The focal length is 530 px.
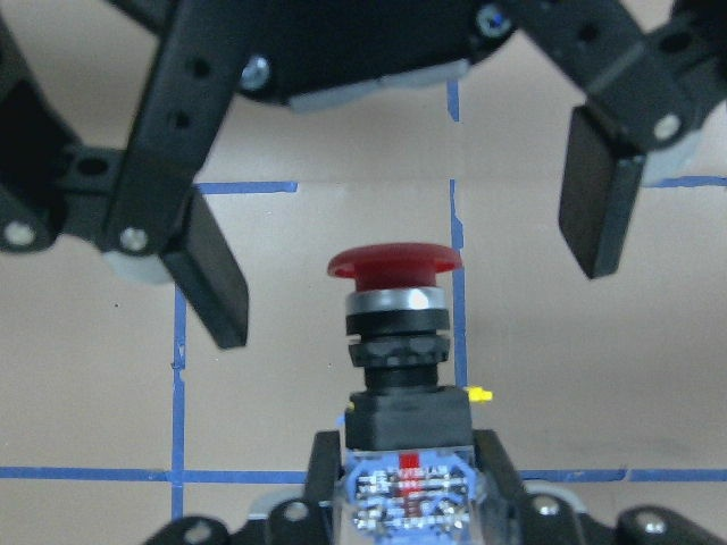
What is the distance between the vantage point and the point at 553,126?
451 millimetres

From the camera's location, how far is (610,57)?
0.10 metres

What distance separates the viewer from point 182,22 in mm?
80

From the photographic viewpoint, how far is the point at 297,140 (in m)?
0.46

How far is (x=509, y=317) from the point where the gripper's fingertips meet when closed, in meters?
0.30

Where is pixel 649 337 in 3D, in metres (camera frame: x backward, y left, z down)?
(-0.434, -0.233, 0.054)

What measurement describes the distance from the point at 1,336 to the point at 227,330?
44.1 cm

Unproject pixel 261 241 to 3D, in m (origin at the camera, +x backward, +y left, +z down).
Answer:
(-0.456, 0.090, -0.027)

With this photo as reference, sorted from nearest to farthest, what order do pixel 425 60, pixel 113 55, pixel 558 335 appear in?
pixel 425 60, pixel 558 335, pixel 113 55

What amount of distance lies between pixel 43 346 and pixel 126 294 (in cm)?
8.6

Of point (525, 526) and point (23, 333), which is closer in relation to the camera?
point (525, 526)

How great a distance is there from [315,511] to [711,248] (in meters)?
0.45

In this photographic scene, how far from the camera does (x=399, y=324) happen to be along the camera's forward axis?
0.448ft

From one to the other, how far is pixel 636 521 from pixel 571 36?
0.309 feet

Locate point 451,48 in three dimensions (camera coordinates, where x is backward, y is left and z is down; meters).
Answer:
(-0.097, -0.016, -0.041)

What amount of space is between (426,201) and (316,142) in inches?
4.28

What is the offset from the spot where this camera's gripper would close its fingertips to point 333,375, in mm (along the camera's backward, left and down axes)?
(-284, 39, 29)

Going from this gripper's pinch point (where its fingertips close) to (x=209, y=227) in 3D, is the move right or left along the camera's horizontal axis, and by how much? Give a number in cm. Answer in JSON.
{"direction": "left", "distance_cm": 4.8}

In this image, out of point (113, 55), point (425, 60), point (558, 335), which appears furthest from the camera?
point (113, 55)

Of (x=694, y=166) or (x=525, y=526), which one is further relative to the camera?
(x=694, y=166)

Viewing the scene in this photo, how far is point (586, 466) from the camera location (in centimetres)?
42.8

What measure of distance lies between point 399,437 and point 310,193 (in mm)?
351

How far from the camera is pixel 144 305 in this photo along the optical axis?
45.5 cm

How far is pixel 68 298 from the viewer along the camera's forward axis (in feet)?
1.51

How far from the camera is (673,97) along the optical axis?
0.10 metres

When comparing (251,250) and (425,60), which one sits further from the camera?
(251,250)

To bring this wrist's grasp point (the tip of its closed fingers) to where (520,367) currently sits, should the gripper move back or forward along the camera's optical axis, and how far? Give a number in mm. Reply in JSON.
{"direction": "forward", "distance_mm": 276}
